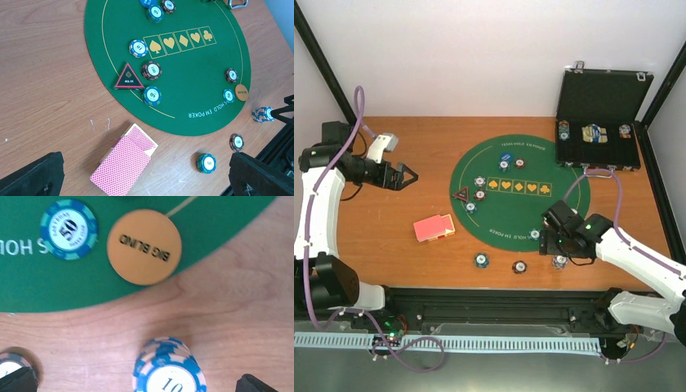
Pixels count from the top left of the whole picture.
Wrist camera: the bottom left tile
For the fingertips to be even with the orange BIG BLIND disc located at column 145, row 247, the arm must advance 8.3 centimeters.
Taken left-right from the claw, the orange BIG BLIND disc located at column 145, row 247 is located 0.4 centimeters right.
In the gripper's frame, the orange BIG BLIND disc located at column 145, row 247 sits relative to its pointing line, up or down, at 3.8 centimeters up.
